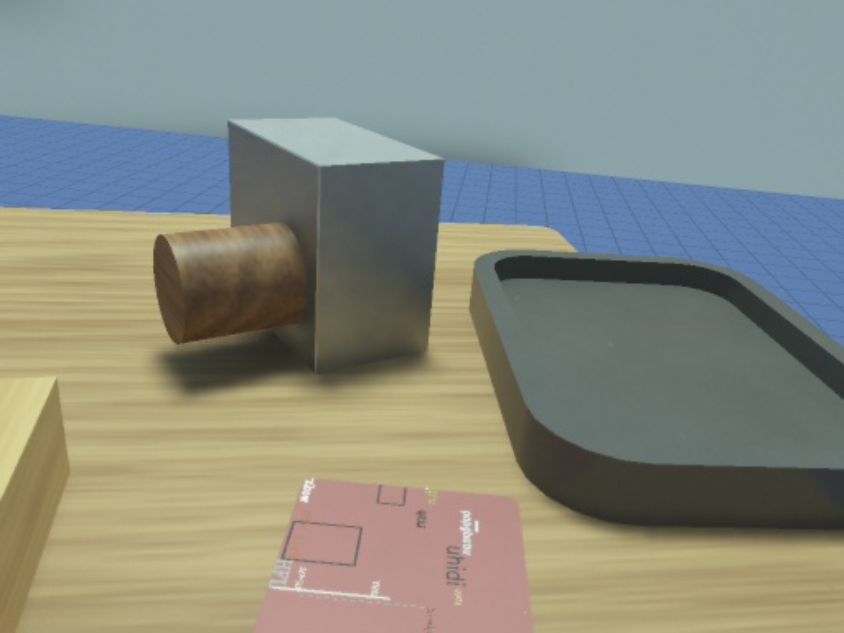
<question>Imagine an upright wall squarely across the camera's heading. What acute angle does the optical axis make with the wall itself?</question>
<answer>67 degrees</answer>
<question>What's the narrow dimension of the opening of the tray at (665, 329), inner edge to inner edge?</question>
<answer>3.9 in</answer>
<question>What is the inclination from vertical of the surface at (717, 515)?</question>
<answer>0 degrees</answer>
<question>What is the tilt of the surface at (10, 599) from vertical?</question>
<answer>0 degrees</answer>
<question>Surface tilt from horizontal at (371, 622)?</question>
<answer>0 degrees</answer>
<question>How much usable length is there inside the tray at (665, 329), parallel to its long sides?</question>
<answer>5.5 in</answer>
